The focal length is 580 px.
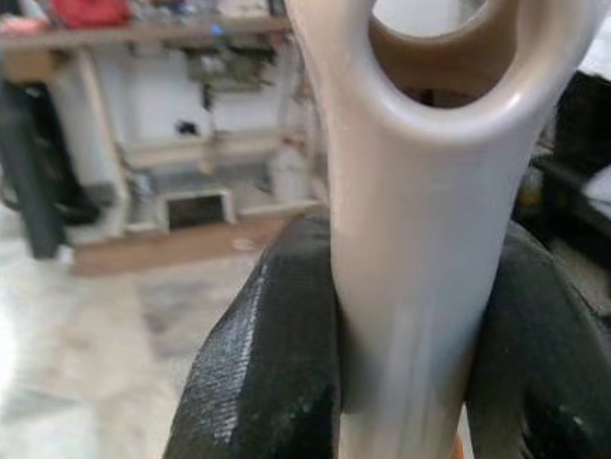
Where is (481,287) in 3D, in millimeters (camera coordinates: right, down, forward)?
(22, 7, 69)

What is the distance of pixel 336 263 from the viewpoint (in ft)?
0.235

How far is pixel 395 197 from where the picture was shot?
0.196 ft

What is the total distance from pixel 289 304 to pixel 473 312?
23mm

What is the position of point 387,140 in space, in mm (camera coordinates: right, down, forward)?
(8, -9, 56)

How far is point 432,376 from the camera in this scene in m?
0.077

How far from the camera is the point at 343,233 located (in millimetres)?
68

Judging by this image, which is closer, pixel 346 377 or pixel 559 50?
pixel 559 50

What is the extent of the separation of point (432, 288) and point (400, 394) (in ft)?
0.066

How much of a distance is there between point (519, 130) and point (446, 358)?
3.3cm

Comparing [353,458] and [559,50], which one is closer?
[559,50]

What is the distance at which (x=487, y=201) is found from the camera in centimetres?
6.0

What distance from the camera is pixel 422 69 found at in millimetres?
66

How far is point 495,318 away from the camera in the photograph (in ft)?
0.240

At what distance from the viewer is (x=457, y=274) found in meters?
0.065

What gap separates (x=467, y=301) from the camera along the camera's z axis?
0.226 ft

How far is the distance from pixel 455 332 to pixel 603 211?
1073 mm

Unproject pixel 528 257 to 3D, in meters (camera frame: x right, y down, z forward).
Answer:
(0.030, 0.004, 0.076)
